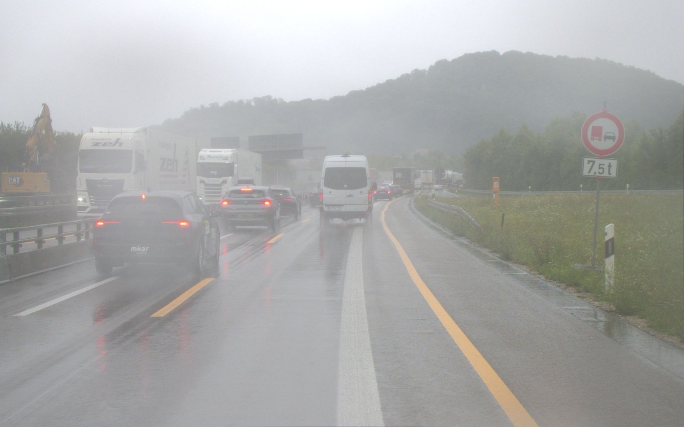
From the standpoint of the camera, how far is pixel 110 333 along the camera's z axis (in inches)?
755

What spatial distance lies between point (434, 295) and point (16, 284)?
636 cm

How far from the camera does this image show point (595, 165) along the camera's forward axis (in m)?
20.4

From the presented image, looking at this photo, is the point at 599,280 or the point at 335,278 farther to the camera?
the point at 335,278

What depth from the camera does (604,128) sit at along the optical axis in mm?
20281

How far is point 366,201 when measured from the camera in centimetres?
4415

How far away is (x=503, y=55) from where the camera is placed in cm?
2046

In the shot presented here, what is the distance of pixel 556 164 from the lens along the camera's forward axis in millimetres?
20551

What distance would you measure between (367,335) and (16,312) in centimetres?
651

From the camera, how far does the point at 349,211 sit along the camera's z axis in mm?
44127

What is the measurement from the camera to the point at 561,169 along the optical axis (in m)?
20.5

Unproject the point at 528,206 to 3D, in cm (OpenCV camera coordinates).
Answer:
(318, -4, 2056)

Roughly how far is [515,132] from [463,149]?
0.94 m

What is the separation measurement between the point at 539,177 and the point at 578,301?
2173 millimetres

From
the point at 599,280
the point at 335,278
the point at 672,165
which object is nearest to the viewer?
the point at 599,280

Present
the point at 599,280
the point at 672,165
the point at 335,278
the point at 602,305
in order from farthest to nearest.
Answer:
the point at 335,278, the point at 672,165, the point at 599,280, the point at 602,305

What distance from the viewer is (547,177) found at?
67.5 ft

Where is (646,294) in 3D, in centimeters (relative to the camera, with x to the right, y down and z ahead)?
(412, 113, 1639)

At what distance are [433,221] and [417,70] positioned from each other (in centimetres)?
255

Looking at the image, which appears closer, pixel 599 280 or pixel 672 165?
pixel 599 280

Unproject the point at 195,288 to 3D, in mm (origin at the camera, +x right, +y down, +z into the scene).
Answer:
(-2289, 1241, 19322)

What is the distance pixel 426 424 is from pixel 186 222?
1196 centimetres

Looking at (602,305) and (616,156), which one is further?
(616,156)
